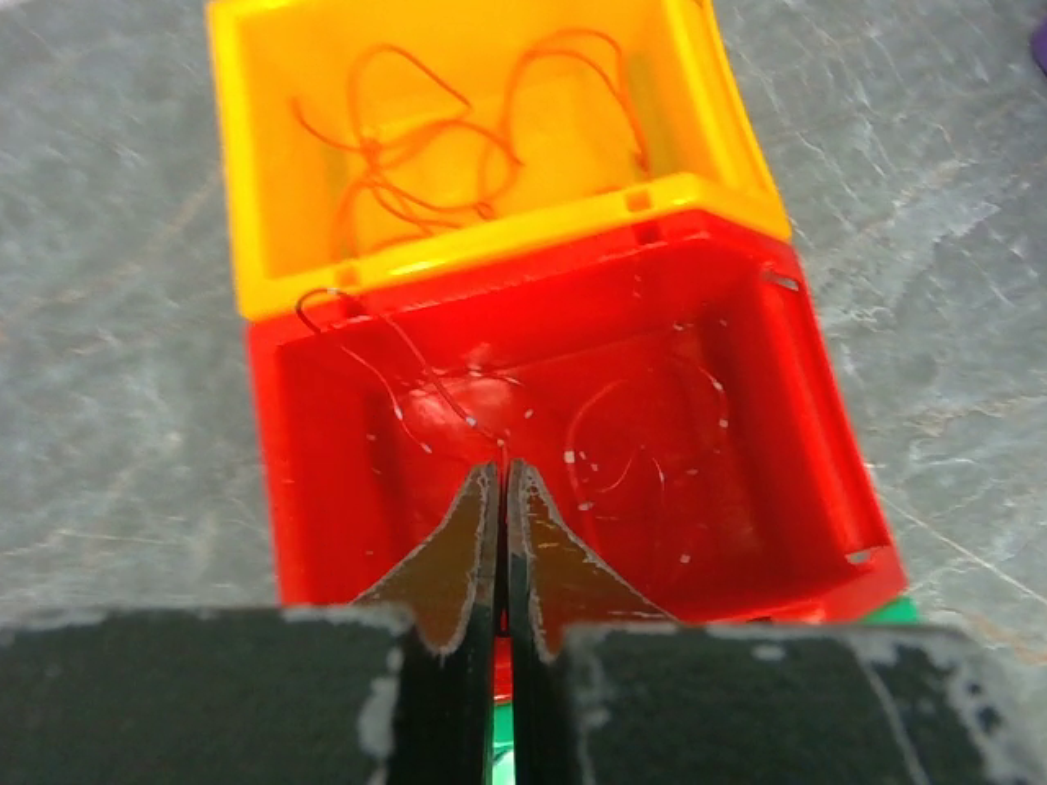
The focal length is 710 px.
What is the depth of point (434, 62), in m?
0.273
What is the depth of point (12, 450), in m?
0.301
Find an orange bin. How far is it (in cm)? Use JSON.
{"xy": [458, 131], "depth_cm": 30.1}
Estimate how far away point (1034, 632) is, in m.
0.239
